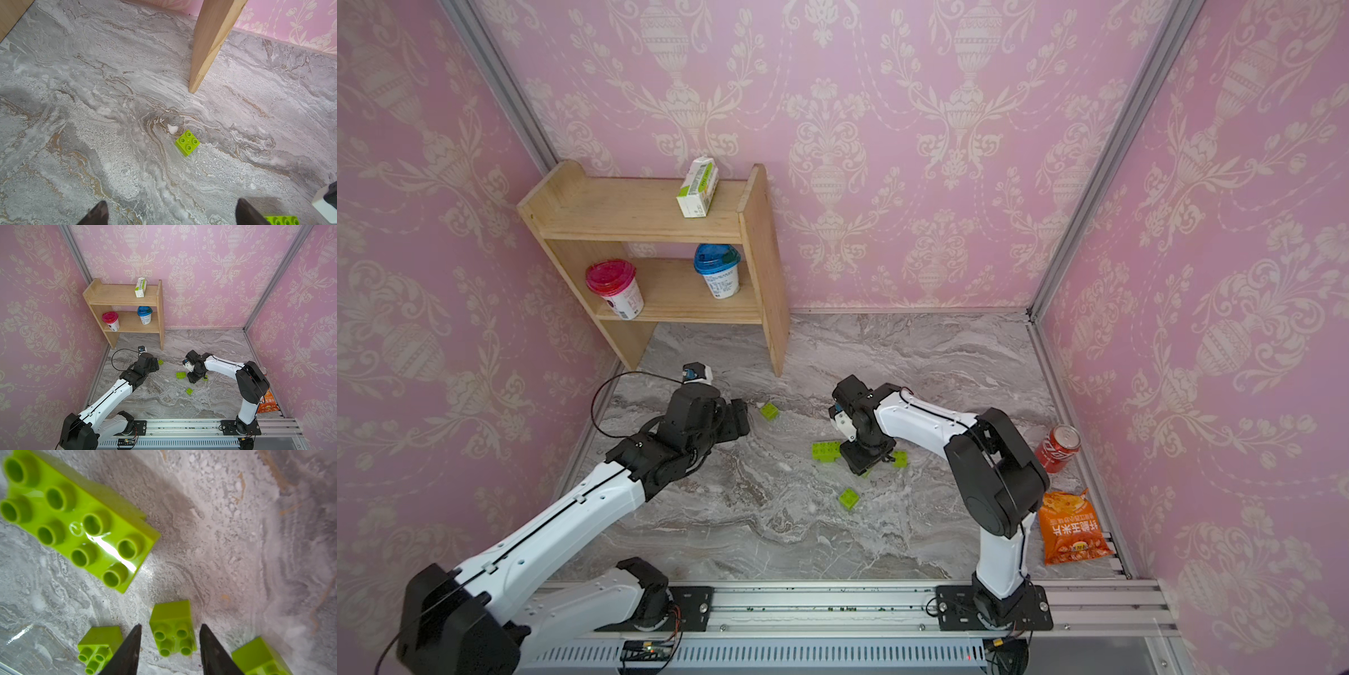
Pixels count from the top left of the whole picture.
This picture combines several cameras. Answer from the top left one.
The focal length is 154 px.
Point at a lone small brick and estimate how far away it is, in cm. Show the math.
Pixel: (187, 142)
Edges: (179, 150), (194, 135)
Size in pixels = √((194 − 179)² + (150 − 135)²) = 21 px
True size ≈ 3.6 cm
Distance = focal length × true size ÷ size in pixels = 154 × 3.6 ÷ 21 = 26.4 cm
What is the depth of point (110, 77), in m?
0.310
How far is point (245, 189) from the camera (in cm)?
27.8
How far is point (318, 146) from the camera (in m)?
0.348
